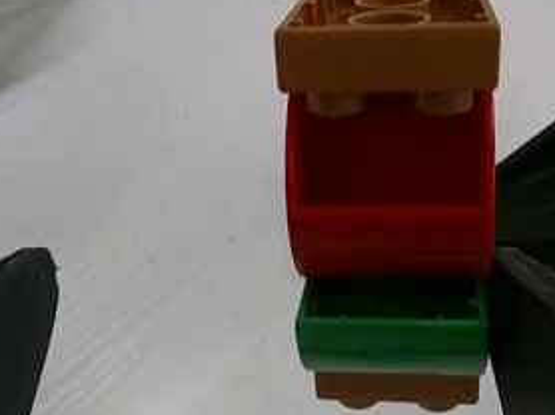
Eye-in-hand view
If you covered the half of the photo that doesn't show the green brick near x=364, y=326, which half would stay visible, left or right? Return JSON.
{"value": "right"}
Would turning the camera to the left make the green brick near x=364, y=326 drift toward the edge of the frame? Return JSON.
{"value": "yes"}
